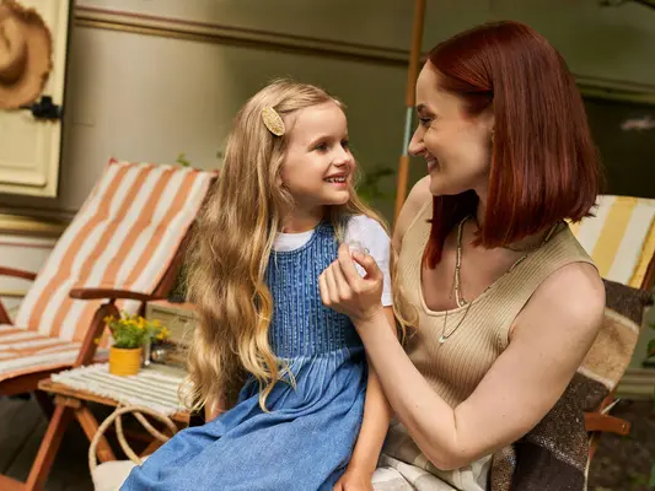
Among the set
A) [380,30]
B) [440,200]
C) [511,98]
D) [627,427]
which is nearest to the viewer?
[511,98]

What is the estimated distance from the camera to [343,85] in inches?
188

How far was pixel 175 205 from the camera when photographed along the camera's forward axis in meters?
3.85

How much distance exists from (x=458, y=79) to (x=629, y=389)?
4485 millimetres

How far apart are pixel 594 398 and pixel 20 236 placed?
3583 millimetres

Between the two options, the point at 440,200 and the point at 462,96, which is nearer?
the point at 462,96

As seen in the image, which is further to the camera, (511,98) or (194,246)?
(194,246)

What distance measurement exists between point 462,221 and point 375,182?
3.12 metres

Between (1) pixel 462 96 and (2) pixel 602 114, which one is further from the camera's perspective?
(2) pixel 602 114

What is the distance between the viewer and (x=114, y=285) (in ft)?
12.0

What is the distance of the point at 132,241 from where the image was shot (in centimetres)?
385

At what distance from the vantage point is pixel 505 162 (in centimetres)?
140

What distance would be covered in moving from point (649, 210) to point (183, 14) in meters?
3.12

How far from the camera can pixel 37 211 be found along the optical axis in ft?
14.7

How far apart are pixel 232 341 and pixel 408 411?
18.6 inches

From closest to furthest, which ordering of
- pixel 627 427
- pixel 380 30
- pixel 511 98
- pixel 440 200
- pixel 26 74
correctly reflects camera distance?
1. pixel 511 98
2. pixel 440 200
3. pixel 627 427
4. pixel 26 74
5. pixel 380 30

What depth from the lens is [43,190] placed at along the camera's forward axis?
4.12 m

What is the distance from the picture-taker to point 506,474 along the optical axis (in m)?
1.57

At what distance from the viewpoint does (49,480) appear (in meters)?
3.29

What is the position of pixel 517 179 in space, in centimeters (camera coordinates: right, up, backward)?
(36, 12, -138)

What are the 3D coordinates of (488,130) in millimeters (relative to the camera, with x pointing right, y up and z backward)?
(322, 230, -1456)

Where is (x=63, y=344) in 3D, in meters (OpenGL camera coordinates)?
(-1.26, -0.47, -3.46)

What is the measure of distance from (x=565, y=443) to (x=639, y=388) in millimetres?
4108
